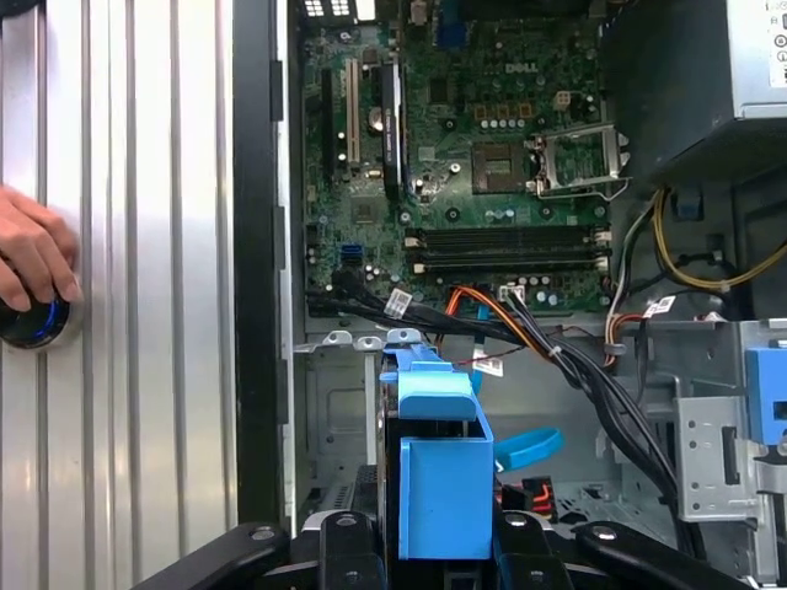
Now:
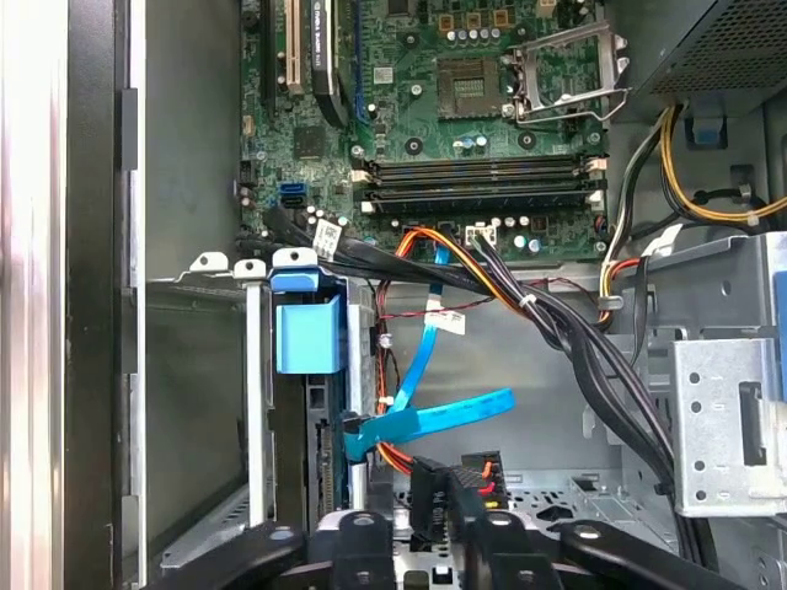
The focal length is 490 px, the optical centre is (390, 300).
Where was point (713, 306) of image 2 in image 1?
[700, 365]
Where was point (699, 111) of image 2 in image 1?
[682, 191]
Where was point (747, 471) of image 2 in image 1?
[727, 488]
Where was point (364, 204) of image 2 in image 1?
[417, 266]
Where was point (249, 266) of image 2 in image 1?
[368, 341]
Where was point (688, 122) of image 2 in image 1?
[673, 198]
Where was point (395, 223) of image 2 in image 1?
[440, 280]
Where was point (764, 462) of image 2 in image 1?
[738, 482]
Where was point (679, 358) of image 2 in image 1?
[681, 410]
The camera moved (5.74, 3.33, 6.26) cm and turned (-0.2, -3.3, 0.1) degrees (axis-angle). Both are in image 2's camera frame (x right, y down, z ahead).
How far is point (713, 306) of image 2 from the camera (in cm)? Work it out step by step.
Same point in image 1: (700, 365)
Lens distortion: small
With the camera's turn undone = (700, 365) rotated by (0.2, 3.3, -0.1) degrees = (741, 365)
Shift in y = 365 − 306 = 59 px
Pixels from centre = 365 − 300 = 65 px
Depth = (focal length × move down − pixels from centre × move ahead) ÷ shift = (490 × 3.33 − 65 × 6.26) ÷ 59 = (1631.7 − 406.9) ÷ 59 = 1224.8 ÷ 59 = 20.8 cm
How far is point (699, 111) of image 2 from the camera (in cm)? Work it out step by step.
Same point in image 1: (682, 191)
Lens distortion: small
With the camera's turn undone = (682, 191) rotated by (0.2, 3.3, -0.1) degrees = (722, 185)
Shift in y = 185 − 111 = 74 px
Pixels from centre = 185 − 300 = -115 px
Depth = (focal length × move down − pixels from centre × move ahead) ÷ shift = (490 × 3.33 − (-115) × 6.26) ÷ 74 = (1631.7 − (-719.9)) ÷ 74 = 2351.6 ÷ 74 = 31.8 cm
